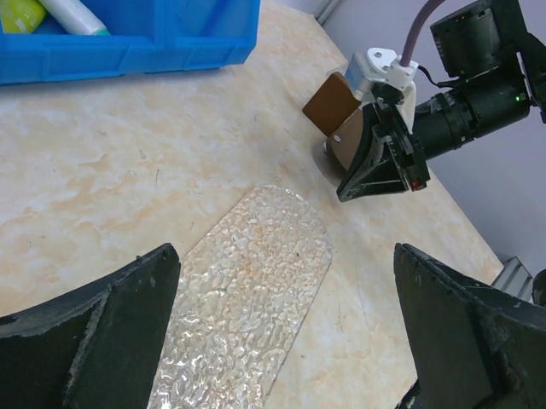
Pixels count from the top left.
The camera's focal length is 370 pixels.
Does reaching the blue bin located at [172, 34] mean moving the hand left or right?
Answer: left
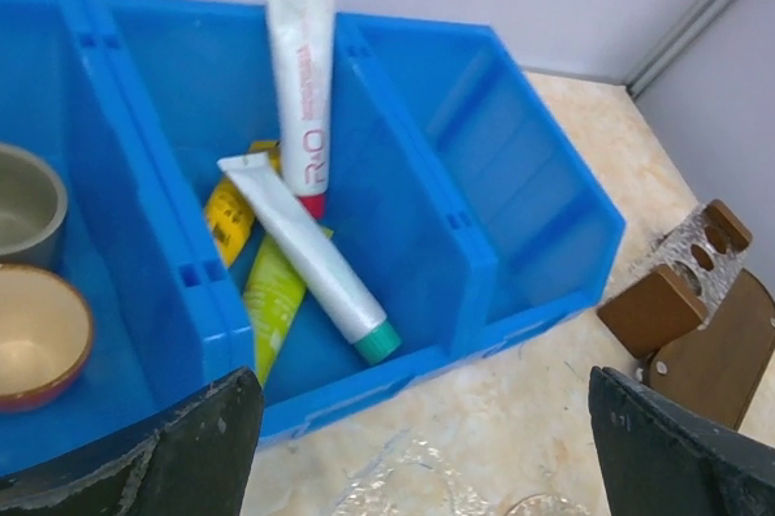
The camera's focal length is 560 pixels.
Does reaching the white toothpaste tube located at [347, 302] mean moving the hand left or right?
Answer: left
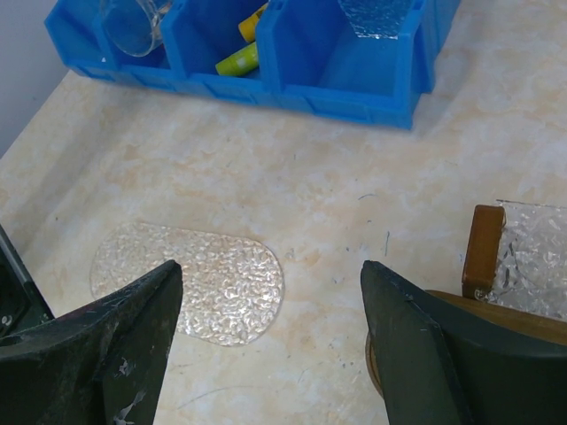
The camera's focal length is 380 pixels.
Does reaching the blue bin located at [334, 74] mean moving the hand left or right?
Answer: right
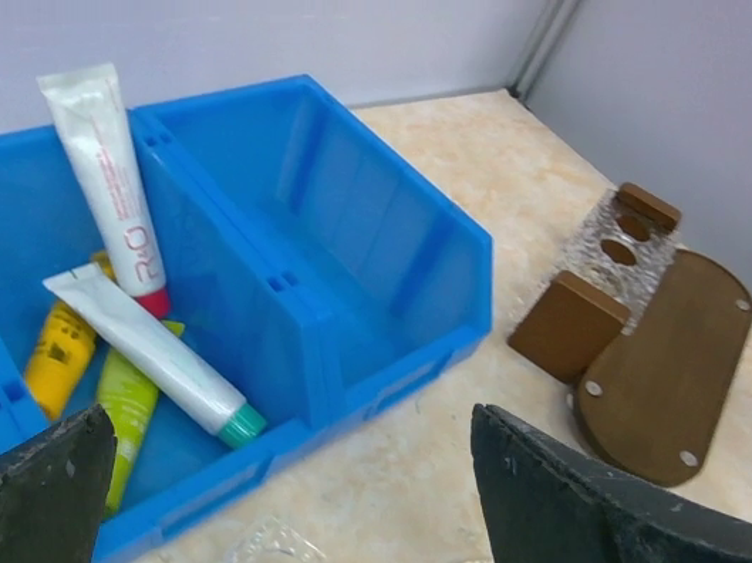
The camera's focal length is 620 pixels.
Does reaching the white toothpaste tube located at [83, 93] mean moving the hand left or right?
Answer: left
